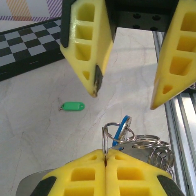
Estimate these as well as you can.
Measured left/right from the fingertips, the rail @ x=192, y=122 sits 17.5cm to the right.
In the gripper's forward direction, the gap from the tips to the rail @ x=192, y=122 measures 19.7cm.
